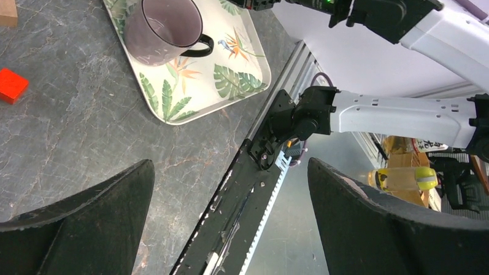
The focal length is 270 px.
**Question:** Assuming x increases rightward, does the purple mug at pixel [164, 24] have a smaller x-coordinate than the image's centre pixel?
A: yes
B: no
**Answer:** A

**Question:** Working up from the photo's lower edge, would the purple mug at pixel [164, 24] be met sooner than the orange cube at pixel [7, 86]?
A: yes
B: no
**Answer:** B

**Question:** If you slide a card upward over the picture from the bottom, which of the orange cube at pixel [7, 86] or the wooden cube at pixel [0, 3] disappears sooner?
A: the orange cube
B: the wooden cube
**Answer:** A

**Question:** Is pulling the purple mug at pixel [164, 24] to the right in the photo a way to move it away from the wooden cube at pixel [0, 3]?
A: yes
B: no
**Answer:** A

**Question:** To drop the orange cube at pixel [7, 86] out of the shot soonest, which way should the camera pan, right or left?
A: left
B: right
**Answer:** B

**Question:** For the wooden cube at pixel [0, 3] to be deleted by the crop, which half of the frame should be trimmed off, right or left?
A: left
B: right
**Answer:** A

